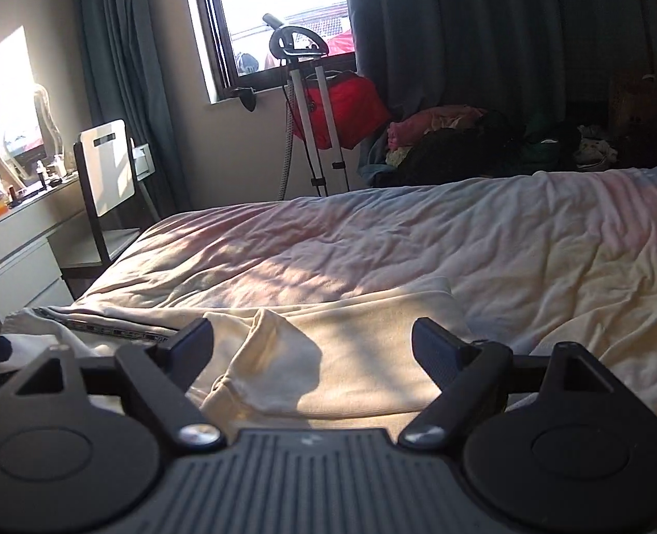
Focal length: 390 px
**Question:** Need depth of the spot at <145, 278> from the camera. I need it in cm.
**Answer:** around 61.5 centimeters

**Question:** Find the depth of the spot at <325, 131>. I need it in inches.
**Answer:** around 55.9 inches

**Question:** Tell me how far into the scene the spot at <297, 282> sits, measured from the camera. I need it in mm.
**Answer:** around 561 millimeters

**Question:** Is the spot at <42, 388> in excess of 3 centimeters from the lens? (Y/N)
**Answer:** Y

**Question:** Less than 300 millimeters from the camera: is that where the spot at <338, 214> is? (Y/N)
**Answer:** N

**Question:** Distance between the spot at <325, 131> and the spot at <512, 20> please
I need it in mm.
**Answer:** around 978 millimeters

